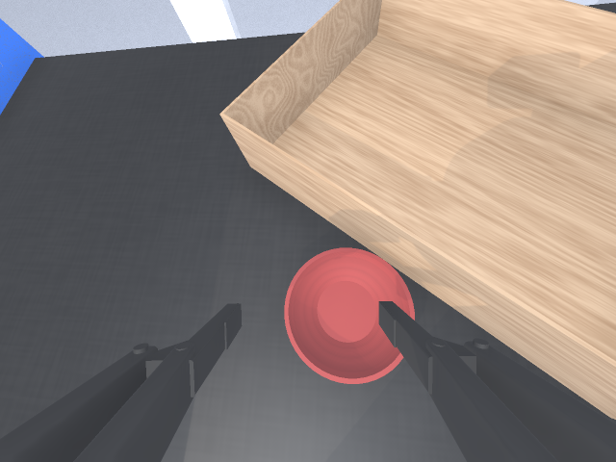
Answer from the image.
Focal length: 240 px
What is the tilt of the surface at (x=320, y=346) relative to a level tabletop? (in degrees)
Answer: 44°
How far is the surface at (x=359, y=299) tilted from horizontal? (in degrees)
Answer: 0°
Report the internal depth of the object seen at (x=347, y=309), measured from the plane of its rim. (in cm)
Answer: 2 centimeters
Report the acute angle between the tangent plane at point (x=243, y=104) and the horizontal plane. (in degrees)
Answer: 90°
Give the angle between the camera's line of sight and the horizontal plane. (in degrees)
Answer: 69°
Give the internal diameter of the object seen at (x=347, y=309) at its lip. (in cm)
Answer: 8 centimeters
